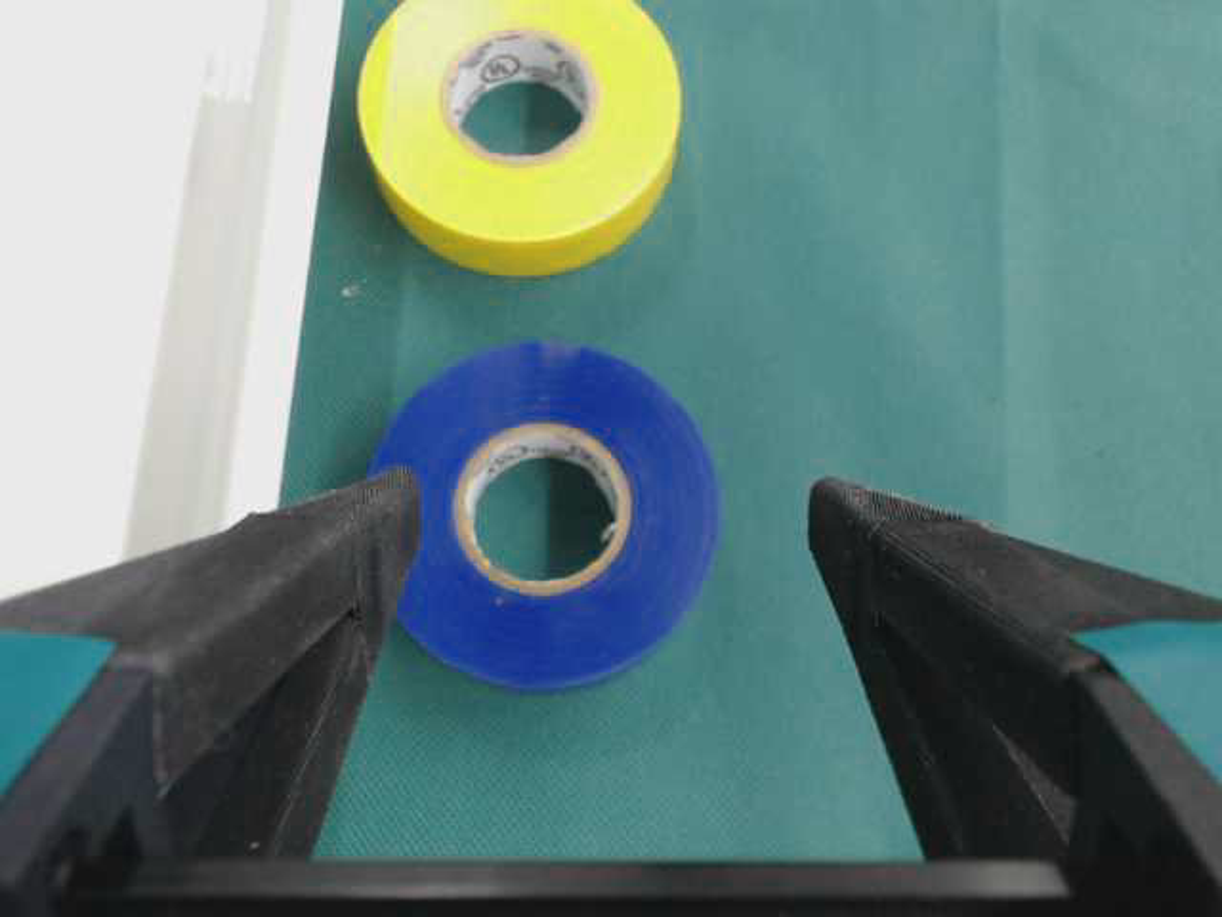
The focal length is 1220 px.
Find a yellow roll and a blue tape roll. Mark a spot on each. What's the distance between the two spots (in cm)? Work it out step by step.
Yellow roll: pixel (545, 214), depth ≈ 27.1 cm
Blue tape roll: pixel (510, 405), depth ≈ 26.0 cm
Offset in the image plane ≈ 4.4 cm
Depth offset = 27.1 − 26.0 = 1.1 cm
Straight-line distance = √(offset in the image plane² + depth offset²) = √(4.4² + 1.1²) = 4.5 cm
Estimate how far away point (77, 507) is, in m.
0.266
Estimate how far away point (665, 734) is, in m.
0.259
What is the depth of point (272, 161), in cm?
24.5
